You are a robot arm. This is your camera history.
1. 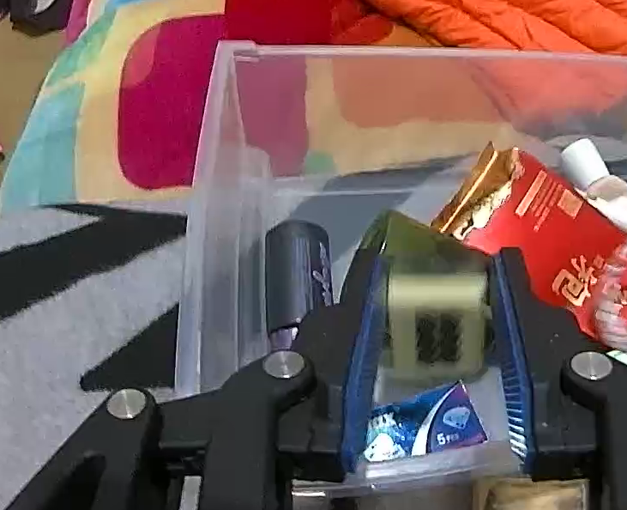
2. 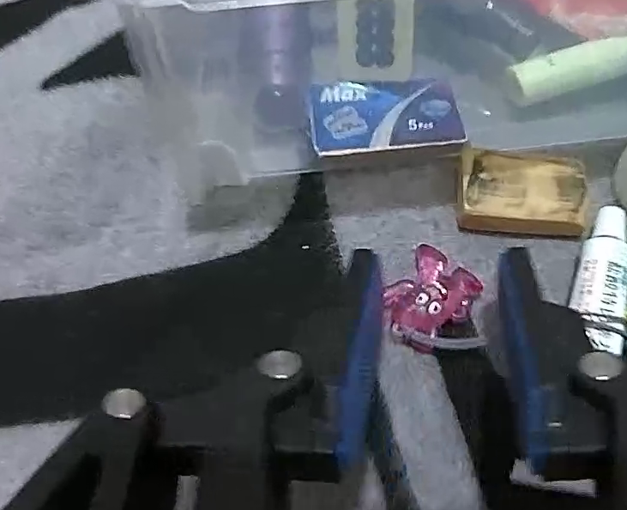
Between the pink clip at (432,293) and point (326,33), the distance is 7.3 cm.
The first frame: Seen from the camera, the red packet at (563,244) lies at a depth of 20.2 cm.
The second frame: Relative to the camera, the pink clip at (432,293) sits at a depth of 13.9 cm.
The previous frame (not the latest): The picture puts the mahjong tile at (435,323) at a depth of 12.3 cm.
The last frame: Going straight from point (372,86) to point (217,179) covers 5.6 cm.
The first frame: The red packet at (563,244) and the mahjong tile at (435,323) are 11.0 cm apart.
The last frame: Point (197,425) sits 7.9 cm from the camera.
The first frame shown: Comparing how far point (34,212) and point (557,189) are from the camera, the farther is point (34,212).
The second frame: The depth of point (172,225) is 15.4 cm.
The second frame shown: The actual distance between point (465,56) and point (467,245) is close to 5.6 cm.
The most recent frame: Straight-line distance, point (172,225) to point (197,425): 8.5 cm.
